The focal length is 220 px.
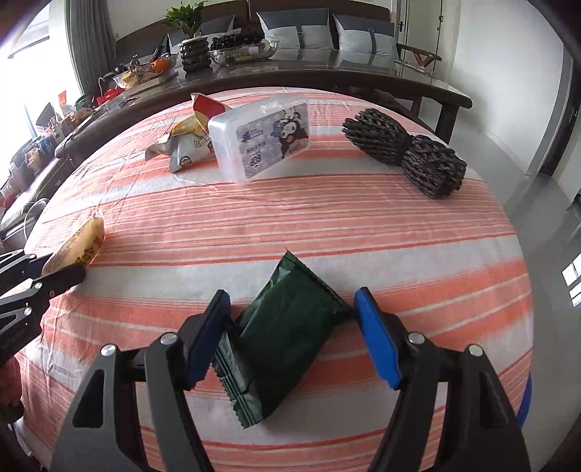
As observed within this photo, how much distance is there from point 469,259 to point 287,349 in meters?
0.150

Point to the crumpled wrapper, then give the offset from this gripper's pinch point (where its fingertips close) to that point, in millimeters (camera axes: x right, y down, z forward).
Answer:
(185, 145), offset (-107, -133, 66)

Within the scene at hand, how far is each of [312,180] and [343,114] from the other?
0.567 feet

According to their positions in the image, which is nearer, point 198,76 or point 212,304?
point 212,304

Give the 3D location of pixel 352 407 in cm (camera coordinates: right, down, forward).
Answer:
(3.1, 8.3, 8.5)

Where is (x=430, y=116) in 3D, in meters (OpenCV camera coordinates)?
(1.267, -1.118, 1.498)

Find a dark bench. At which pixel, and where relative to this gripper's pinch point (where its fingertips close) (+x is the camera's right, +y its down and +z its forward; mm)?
(327, 78), offset (83, -402, 273)

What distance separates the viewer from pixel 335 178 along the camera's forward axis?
0.188 m

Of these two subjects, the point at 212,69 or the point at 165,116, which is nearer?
the point at 165,116

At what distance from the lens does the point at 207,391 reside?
91 mm

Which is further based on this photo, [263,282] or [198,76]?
[198,76]

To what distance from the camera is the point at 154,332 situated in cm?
10.9

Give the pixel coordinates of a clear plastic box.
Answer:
(261,134)

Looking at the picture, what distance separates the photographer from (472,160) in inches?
43.37

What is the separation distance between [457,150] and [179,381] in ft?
5.863

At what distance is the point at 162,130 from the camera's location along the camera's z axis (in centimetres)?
28.8

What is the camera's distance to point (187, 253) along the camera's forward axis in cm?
14.4

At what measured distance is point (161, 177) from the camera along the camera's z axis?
0.669 feet

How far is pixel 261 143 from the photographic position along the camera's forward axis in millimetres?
169

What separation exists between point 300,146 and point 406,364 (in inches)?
7.74

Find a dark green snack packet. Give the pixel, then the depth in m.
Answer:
[286, 326], 0.098 m
